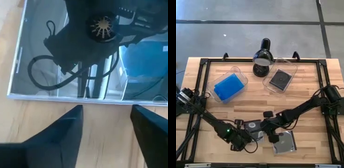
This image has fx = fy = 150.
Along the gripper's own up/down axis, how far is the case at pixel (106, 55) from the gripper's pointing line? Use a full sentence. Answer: The vertical component of the case at pixel (106, 55)'s offset from the gripper axis, in the wrist image, is 36 mm up.
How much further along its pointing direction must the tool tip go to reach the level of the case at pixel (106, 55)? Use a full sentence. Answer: Ignoring sideways offset, the case at pixel (106, 55) is ahead of the fingertips along the approach axis by 15 mm.
